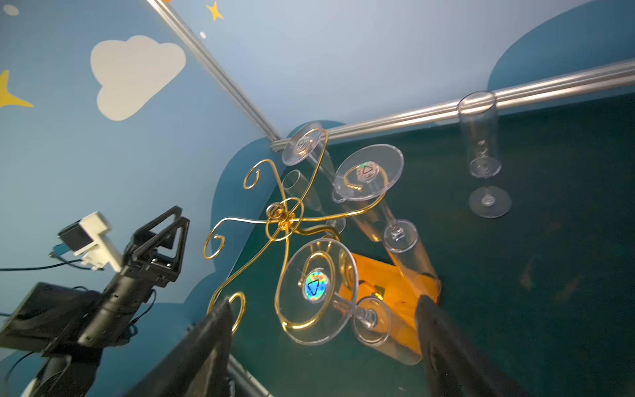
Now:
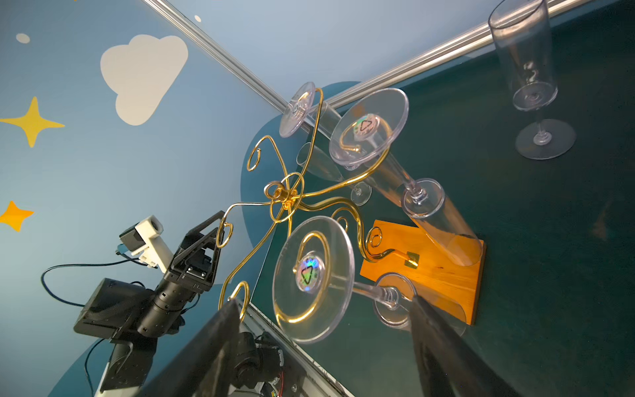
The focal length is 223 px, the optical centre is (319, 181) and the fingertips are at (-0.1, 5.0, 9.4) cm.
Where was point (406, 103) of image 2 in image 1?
[401, 159]
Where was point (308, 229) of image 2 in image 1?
[314, 249]
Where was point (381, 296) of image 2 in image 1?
[362, 316]
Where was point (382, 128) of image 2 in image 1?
[380, 176]
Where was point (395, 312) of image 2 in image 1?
[371, 331]
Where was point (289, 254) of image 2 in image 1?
[295, 269]
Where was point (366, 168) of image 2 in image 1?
[363, 205]
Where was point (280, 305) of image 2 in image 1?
[285, 313]
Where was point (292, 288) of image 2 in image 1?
[298, 298]
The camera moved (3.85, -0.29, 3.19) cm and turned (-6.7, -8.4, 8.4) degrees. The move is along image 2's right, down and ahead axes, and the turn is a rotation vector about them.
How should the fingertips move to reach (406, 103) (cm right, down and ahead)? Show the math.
Match in image 1: (401, 159)
Lens distortion: small
Without the rotation = (401, 159) rotated by (6.7, 8.4, -8.4) degrees = (436, 114)
Disparity in x = 436 − 406 = 30 px
Pixels from centre = 436 − 319 = 117 px
Depth = (focal length × move right − pixels from centre × move ahead) / disparity = (223 × 3.85 − 117 × 3.19) / 30 = (858.55 − 373.23) / 30 = 485.32 / 30 = 16.2 cm
Right of the camera ≈ 6.3 cm
Down from the camera ≈ -5.3 cm
Offset = (right, down, depth) − fingertips = (6.3, -5.3, 16.2) − (-0.1, 5.0, 9.4) = (6.4, -10.3, 6.8) cm
Would closing now pinch that exact spot? no
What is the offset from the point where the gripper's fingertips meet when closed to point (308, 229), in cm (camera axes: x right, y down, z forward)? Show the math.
Match in image 1: (314, 249)
Lens distortion: small
Without the rotation = (314, 249) rotated by (6.7, 8.4, -8.4) degrees = (354, 220)
Disparity in x = 354 − 308 = 46 px
Pixels from centre = 354 − 319 = 35 px
Depth = (focal length × move right − pixels from centre × move ahead) / disparity = (223 × 3.85 − 35 × 3.19) / 46 = (858.55 − 111.65) / 46 = 746.9 / 46 = 16.2 cm
Right of the camera ≈ -0.8 cm
Down from the camera ≈ 3.3 cm
Offset = (right, down, depth) − fingertips = (-0.8, 3.3, 16.2) − (-0.1, 5.0, 9.4) = (-0.7, -1.7, 6.8) cm
Would closing now pinch that exact spot? no
